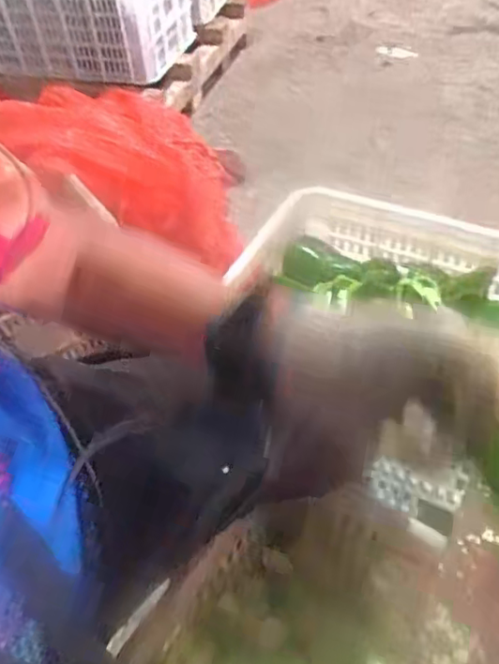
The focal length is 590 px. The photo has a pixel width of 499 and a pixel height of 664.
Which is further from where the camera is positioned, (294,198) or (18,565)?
(294,198)

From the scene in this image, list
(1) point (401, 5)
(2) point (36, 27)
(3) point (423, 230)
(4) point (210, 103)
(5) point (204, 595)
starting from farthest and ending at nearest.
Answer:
(1) point (401, 5) > (4) point (210, 103) > (2) point (36, 27) > (3) point (423, 230) > (5) point (204, 595)

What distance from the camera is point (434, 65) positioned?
5.657ft

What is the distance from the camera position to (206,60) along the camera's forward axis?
1603mm

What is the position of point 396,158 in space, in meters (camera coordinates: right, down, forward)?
(0.373, -0.442, 1.500)

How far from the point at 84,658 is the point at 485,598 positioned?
29.0cm

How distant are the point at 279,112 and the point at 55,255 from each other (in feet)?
4.617

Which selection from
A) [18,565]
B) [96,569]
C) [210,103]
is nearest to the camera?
[18,565]

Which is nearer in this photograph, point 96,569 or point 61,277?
point 61,277

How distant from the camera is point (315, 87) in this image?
167.2 centimetres

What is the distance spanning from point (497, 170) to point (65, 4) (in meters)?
1.080

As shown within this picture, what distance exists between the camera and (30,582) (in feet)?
1.210

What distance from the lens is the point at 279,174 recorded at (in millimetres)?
1536

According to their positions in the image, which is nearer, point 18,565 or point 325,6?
point 18,565

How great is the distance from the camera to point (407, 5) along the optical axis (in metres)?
1.967

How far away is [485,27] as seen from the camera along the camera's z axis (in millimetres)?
1895

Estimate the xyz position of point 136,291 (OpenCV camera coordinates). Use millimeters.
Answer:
(-75, -27, 386)

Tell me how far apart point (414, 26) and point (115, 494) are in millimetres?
1920

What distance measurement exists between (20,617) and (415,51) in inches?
73.75

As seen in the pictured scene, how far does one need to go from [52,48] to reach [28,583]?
1356 millimetres

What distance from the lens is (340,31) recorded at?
1.909 m

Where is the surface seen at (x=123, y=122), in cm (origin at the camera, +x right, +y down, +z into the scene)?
(-23.5, -39.1, 107.3)

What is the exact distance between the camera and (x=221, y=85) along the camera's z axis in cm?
162.9
